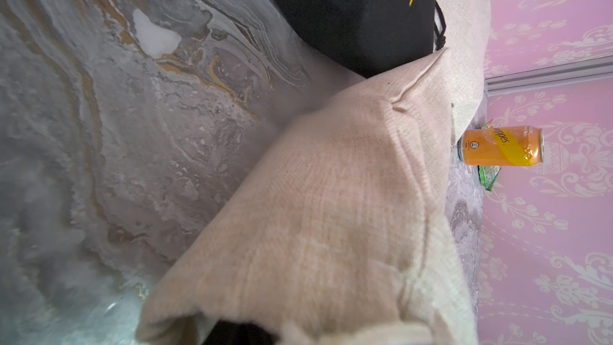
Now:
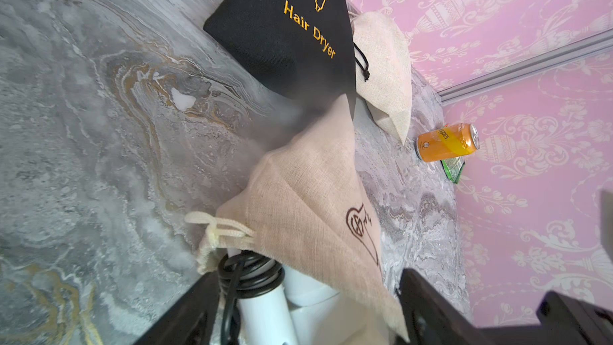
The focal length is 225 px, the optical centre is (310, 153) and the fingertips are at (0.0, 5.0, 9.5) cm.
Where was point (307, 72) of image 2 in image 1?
[375, 20]
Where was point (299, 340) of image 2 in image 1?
out of view
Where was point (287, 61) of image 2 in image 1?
out of view
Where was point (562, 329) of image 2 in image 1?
out of view
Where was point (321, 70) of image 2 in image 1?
[392, 22]
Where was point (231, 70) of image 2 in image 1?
out of view
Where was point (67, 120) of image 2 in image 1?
out of view
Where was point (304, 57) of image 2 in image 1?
out of view
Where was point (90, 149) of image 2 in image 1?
out of view
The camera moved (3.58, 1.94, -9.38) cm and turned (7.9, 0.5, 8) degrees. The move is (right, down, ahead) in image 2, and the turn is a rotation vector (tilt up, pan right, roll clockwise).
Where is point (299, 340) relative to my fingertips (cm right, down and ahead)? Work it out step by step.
Same point in image 1: out of view, so can't triangulate
Depth by eye: about 16.3 cm
Right of the camera: about -0.8 cm
Down from the camera: about 12.7 cm
From the fingertips = (right, down, depth) - fingertips = (-0.8, 12.7, 16.3) - (0.0, 5.0, 9.5) = (-0.8, 7.7, 6.8) cm
Between the fingers? no
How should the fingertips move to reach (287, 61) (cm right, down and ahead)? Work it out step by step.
Same point in image 1: out of view, so can't triangulate
Depth by eye: about 22.9 cm
Right of the camera: about -2.4 cm
Down from the camera: about -8.7 cm
From the fingertips = (right, down, depth) - fingertips = (-2.4, -8.7, 22.9) - (0.0, 5.0, 9.5) = (-2.4, -13.7, 13.4) cm
Between the fingers? no
